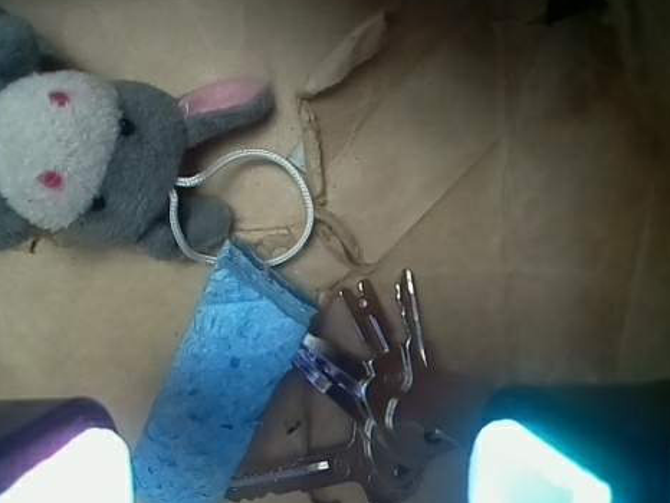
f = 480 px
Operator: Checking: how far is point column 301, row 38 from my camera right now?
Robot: 12.7 cm
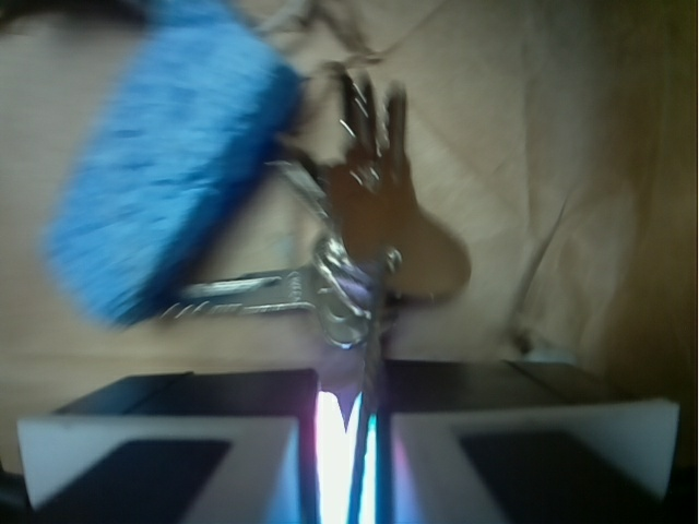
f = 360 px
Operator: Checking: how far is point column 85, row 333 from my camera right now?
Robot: 9.5 cm
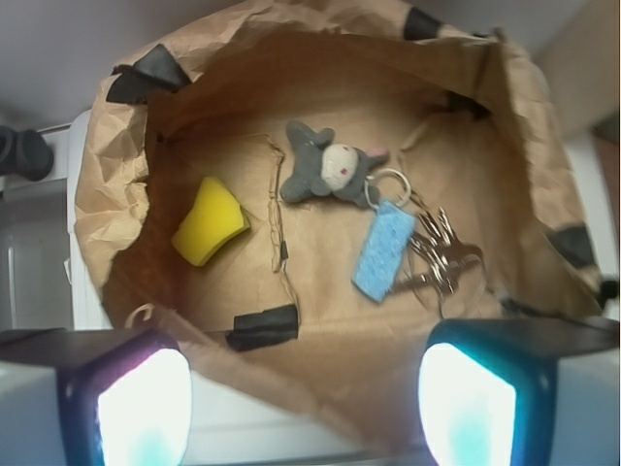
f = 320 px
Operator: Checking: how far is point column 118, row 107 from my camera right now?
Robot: 14.7 cm
